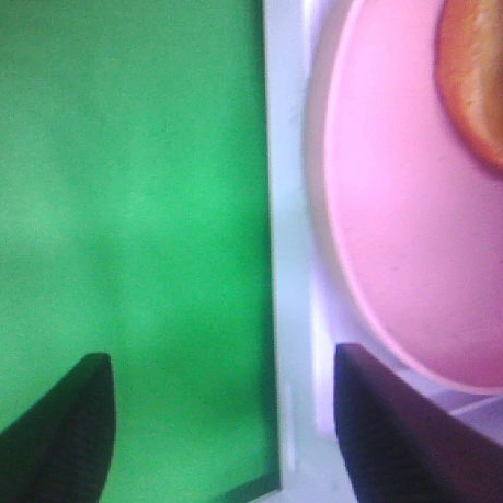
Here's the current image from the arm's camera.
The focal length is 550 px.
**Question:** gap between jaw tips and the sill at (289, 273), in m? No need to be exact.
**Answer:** 0.11 meters

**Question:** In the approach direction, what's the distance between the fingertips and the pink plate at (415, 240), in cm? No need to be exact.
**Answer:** 11 centimeters

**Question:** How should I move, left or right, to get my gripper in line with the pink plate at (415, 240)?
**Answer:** right

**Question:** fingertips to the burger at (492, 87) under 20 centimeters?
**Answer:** yes

